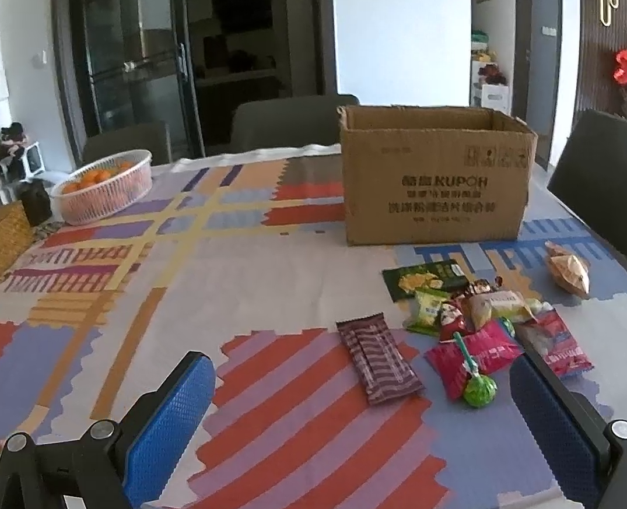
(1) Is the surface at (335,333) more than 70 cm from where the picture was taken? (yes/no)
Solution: no
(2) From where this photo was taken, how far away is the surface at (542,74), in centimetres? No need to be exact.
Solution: Maybe 268 cm.
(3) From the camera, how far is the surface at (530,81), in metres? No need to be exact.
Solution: Maybe 2.85 m.
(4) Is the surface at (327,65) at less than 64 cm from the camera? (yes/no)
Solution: no
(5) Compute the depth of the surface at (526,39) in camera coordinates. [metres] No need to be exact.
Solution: The surface at (526,39) sits about 2.62 m away.
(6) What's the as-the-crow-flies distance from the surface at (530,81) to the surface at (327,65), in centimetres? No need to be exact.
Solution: Close to 273 cm.
